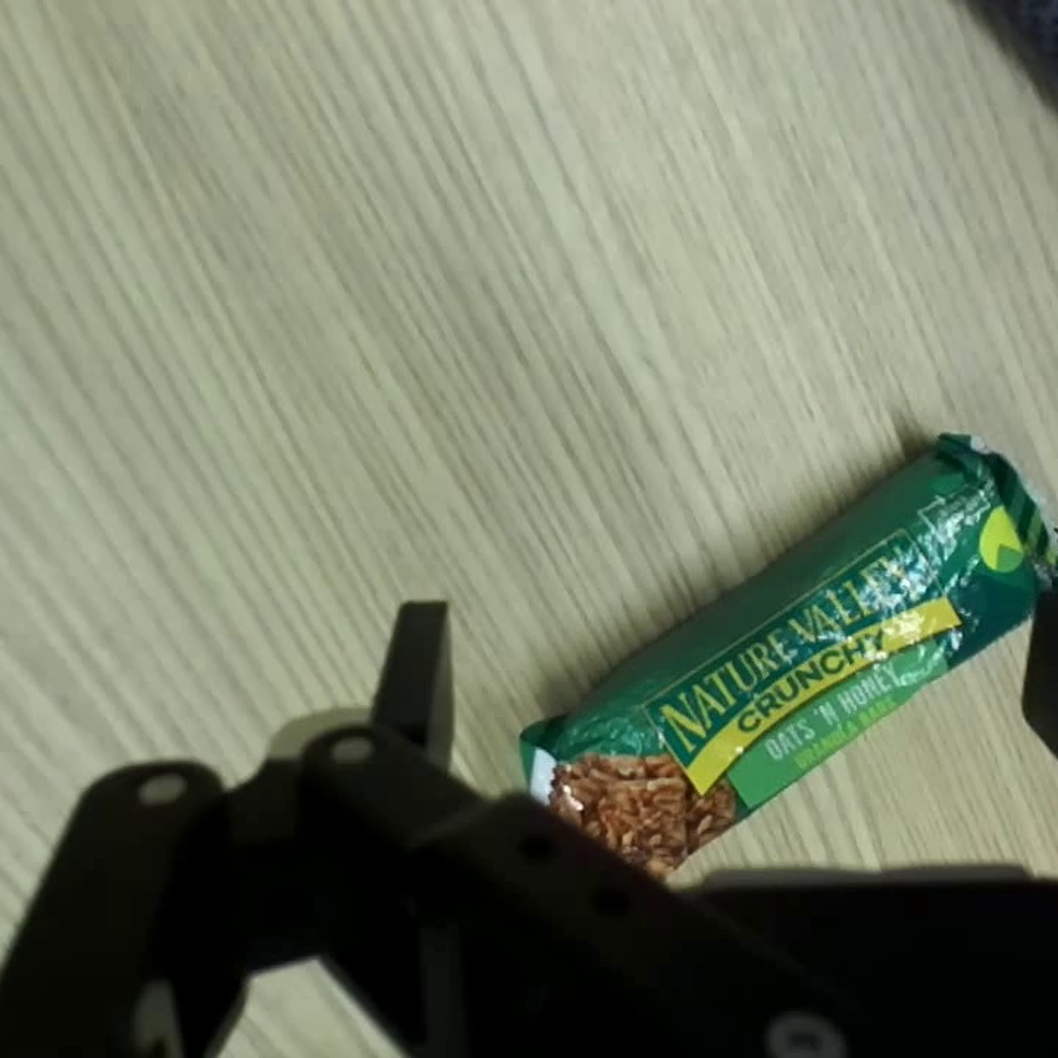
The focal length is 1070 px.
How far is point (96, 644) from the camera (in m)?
0.219
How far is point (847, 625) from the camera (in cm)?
22.3
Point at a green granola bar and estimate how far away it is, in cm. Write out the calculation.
Location: (792, 661)
Opposite edges: (741, 586), (850, 739)
Apparent span = √((850 - 741)² + (739 - 586)²) = 188 px
Real span ≈ 4.0 cm
Depth = focal length × real span / apparent span = 1070 × 4.0 / 188 = 22.8 cm
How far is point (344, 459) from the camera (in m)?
0.218
